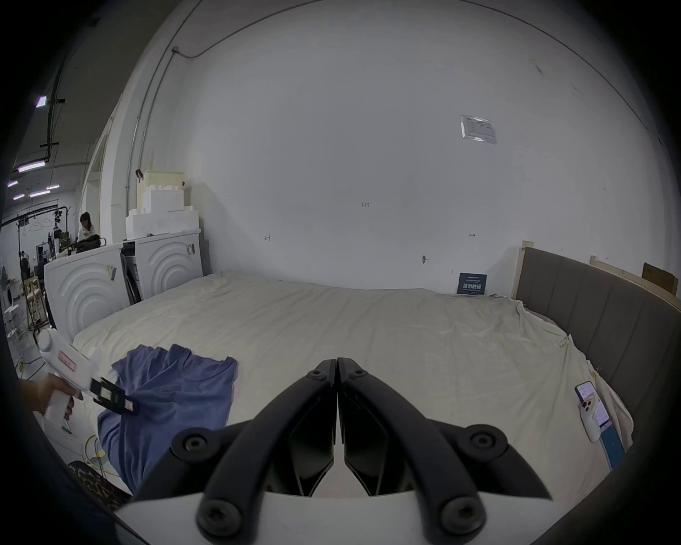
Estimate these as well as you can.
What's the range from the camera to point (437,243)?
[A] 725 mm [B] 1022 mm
[B]
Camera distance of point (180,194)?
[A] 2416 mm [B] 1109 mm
[B]
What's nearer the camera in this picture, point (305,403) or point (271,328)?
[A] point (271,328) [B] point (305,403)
[B]
